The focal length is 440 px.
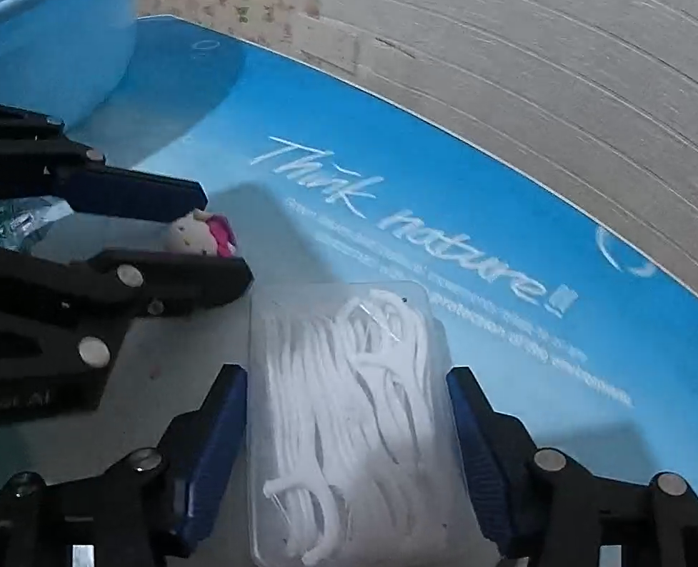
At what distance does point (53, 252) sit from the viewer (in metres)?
0.16

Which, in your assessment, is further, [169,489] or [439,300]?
[439,300]

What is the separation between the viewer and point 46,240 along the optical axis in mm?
159

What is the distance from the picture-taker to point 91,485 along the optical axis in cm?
6.9

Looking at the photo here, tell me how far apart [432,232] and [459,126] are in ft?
1.97

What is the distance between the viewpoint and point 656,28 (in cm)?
36.7

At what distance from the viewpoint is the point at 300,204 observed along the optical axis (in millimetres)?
181

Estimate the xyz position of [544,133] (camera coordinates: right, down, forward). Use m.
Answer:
(0.298, -0.225, 0.590)

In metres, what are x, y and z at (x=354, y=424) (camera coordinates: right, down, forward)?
(0.001, 0.037, 0.111)

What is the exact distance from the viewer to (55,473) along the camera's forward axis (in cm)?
10.5

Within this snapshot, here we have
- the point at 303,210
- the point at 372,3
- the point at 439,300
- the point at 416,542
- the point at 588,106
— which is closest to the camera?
the point at 416,542

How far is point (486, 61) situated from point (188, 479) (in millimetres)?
677

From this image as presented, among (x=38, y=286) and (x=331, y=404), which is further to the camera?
(x=331, y=404)

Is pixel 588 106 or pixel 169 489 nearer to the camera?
pixel 169 489

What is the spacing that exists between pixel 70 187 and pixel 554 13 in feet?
1.96

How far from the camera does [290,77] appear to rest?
249 mm

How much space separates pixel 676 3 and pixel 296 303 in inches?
21.95

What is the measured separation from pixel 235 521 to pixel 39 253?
0.14m

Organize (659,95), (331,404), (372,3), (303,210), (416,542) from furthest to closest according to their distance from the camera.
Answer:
1. (372,3)
2. (659,95)
3. (303,210)
4. (331,404)
5. (416,542)

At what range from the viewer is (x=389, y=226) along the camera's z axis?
177 mm

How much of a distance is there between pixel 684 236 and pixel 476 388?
0.61 meters

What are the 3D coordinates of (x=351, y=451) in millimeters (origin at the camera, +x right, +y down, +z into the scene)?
(1, 43, 107)

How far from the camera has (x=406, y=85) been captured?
0.73 metres
